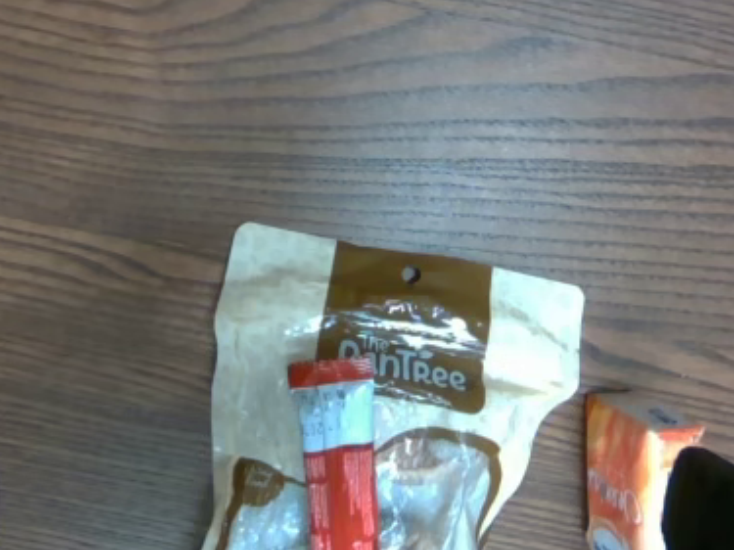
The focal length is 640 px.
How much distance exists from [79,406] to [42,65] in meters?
0.149

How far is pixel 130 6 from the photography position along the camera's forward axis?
26.2 centimetres

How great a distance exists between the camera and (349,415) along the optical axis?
0.250 metres

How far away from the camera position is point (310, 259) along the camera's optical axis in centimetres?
27.2

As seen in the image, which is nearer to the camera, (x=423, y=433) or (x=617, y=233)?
(x=423, y=433)

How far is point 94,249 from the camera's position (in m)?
0.269

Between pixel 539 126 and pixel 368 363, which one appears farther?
pixel 539 126

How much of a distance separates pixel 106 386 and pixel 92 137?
109 mm

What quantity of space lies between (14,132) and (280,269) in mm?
129

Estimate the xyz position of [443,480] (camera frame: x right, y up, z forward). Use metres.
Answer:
(0.031, -0.085, 0.268)

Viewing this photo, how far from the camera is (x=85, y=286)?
27.0 centimetres

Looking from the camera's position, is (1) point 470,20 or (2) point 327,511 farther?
(1) point 470,20

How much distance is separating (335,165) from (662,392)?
179 mm

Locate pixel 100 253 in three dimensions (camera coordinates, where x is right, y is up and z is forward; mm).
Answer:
(-116, 9, 269)

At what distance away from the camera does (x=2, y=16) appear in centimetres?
25.7

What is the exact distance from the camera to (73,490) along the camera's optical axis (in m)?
0.278

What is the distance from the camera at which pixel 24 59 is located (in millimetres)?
259

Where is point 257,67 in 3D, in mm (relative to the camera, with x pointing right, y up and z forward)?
(-47, 89, 269)

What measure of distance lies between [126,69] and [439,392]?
18.9cm

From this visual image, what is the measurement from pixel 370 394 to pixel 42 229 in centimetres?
15.8

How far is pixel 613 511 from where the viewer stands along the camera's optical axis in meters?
0.268
